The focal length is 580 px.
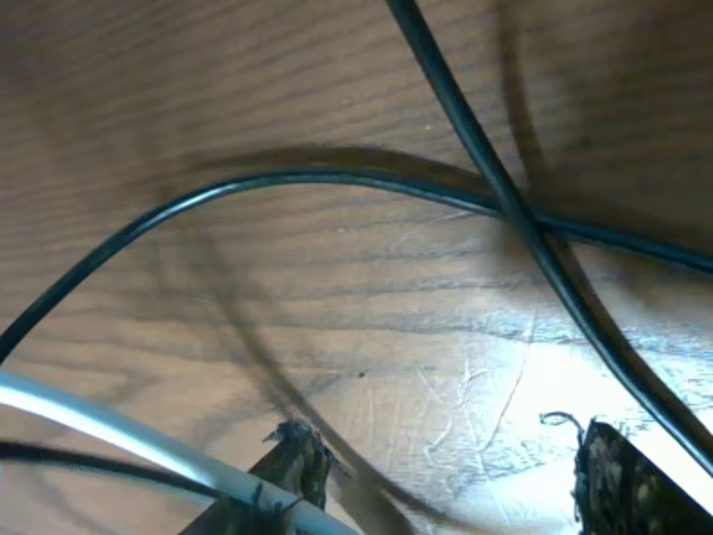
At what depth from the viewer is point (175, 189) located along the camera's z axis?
185mm

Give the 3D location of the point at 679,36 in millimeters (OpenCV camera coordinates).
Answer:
(62, -44, 104)

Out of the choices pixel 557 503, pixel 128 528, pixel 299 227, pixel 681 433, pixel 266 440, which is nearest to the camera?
pixel 681 433

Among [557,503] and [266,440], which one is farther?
[266,440]

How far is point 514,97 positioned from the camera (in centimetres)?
12.4

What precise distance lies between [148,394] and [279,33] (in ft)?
0.429

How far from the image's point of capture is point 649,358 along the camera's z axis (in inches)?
4.68

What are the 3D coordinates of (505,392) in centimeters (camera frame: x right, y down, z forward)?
(3.7, 3.1, 13.9)

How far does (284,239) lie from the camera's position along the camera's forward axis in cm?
16.6

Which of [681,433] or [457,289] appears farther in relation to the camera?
[457,289]

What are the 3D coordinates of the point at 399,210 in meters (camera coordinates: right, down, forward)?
(0.011, -0.014, 0.145)

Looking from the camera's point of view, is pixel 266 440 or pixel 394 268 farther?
pixel 266 440

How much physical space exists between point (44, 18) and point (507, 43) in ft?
0.513

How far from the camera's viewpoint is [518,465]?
0.141 meters

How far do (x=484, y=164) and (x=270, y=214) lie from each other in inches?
2.60

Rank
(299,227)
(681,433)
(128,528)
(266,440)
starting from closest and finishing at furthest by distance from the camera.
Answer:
(681,433), (299,227), (266,440), (128,528)

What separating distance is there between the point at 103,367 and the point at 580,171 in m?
0.182

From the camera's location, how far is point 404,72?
13.6 cm

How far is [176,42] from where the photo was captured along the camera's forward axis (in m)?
0.173

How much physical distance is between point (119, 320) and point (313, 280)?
8.6cm

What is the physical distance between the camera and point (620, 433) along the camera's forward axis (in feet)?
0.412

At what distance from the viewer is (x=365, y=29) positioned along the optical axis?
0.140 m

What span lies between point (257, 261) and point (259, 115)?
0.041 m
